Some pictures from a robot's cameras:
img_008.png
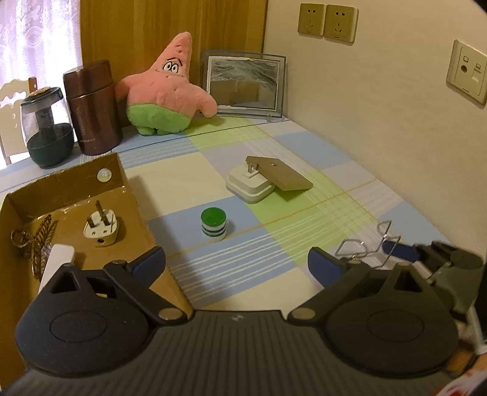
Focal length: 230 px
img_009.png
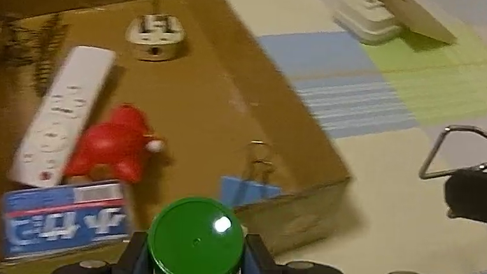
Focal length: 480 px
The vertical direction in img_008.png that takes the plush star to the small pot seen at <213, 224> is down.
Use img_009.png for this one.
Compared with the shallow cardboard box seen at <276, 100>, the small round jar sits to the left in the photo.
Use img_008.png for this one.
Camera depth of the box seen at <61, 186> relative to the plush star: closer.
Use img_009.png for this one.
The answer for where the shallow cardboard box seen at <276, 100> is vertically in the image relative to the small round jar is up.
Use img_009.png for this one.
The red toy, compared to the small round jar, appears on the left side in the image.
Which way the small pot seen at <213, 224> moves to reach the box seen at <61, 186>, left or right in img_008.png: left.
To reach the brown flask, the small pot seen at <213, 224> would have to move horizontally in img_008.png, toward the left.
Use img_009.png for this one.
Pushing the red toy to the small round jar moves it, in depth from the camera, closer
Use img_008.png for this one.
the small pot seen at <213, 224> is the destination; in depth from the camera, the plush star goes closer
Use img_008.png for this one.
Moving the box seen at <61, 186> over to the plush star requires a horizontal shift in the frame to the right.
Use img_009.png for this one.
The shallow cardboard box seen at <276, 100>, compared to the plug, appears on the right side in the image.
